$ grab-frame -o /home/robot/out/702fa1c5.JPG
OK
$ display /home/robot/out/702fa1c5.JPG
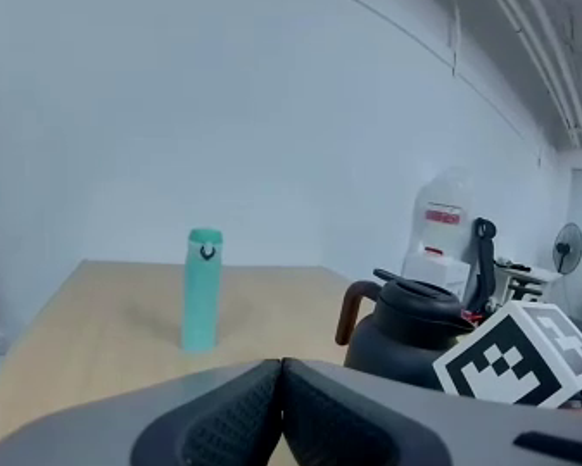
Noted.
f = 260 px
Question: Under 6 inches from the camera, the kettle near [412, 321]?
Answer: no

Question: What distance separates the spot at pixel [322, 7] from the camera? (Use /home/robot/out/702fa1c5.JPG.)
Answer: 41.6 inches

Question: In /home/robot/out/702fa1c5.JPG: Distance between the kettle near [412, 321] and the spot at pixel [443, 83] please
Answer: 76.6 inches

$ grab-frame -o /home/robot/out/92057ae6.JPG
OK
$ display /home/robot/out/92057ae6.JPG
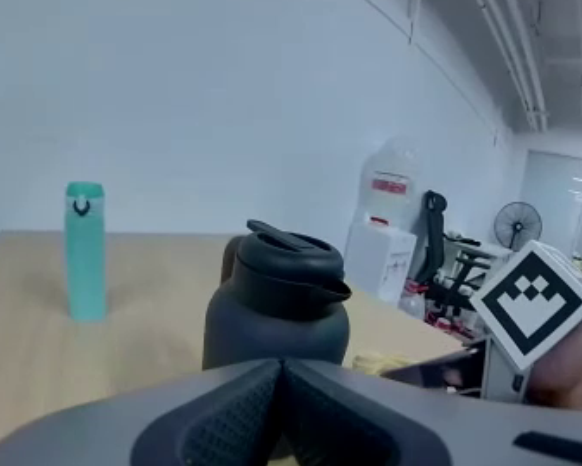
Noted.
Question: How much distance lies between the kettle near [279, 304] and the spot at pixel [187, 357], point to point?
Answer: 9.7 inches

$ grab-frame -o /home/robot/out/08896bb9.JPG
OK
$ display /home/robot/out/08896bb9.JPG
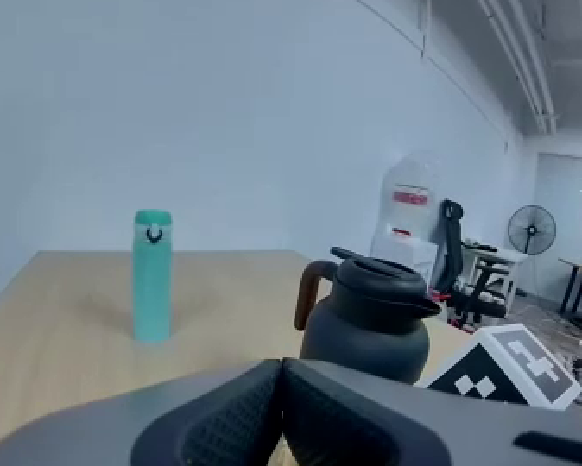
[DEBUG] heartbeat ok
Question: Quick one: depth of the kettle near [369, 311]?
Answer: 9.3 inches

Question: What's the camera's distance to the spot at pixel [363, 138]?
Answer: 55.3 inches

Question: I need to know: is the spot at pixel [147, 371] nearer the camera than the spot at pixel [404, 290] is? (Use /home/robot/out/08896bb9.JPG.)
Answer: no

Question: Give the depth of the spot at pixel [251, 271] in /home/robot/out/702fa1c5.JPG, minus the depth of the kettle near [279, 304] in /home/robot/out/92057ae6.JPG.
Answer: 32.0 inches

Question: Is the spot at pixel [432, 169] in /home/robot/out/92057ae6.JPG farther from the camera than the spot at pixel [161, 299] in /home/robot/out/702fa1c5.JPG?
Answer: yes

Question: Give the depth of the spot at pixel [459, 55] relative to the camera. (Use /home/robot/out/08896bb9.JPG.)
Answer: 75.8 inches

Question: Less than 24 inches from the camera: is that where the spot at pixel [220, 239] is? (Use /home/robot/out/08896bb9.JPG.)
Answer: no

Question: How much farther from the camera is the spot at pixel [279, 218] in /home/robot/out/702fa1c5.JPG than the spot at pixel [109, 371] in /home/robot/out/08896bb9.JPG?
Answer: 32.0 inches

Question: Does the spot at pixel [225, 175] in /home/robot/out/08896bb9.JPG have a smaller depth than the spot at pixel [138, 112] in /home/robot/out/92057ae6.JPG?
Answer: no

